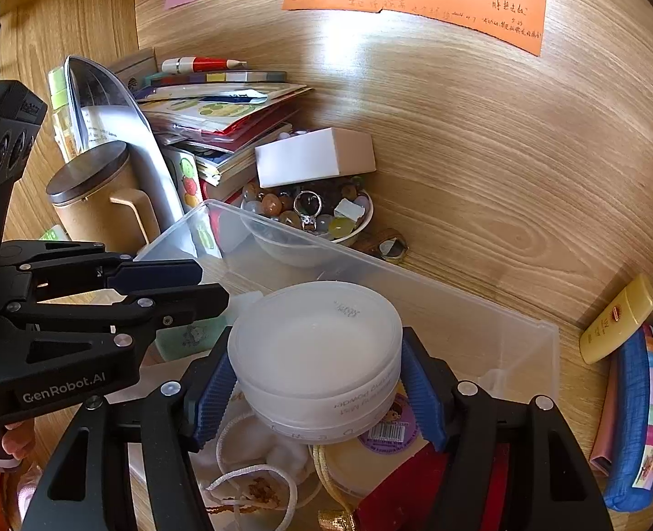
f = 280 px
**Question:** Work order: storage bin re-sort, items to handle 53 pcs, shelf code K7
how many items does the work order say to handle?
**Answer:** The work order says 53 pcs.

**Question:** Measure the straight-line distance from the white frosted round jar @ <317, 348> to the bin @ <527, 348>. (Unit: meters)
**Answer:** 0.142m

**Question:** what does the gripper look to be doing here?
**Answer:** moving a round jar at the clear bin

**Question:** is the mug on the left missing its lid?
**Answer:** No, it has a dark lid on.

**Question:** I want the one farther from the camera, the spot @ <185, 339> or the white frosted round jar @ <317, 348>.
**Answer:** the spot @ <185, 339>

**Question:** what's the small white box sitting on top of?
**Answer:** the bowl of beads

